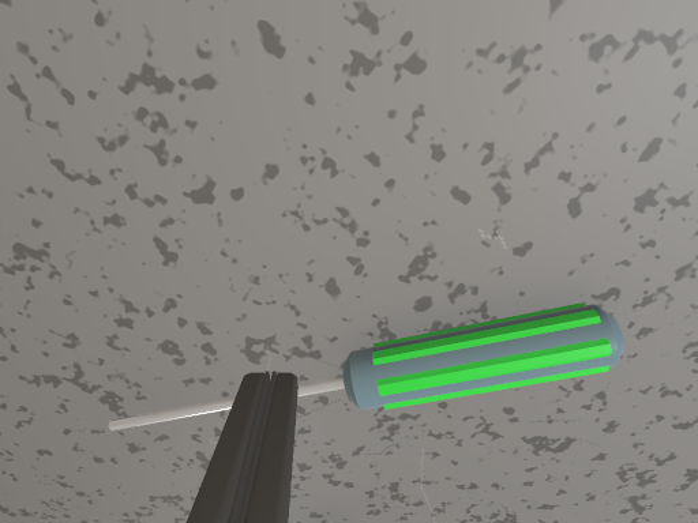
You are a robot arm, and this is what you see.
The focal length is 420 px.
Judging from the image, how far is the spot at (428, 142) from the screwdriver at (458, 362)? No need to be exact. 6 cm
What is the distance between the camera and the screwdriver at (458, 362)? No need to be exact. 11 cm
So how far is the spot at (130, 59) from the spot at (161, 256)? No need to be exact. 5 cm
